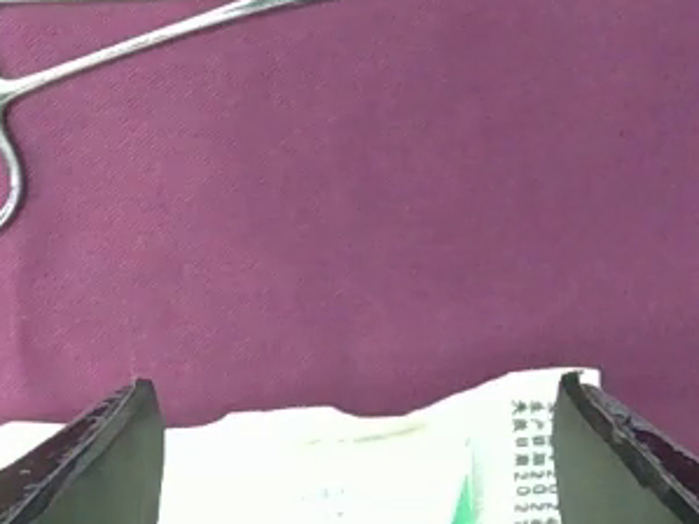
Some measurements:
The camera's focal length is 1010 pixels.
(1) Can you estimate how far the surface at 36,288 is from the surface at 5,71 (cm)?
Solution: approximately 4.2 cm
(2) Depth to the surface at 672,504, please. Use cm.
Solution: approximately 9.5 cm
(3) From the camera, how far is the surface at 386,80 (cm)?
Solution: approximately 19.5 cm
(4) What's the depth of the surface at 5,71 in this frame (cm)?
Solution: approximately 19.2 cm
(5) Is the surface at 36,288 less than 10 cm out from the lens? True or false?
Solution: false
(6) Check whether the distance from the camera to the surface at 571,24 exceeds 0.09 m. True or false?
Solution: true
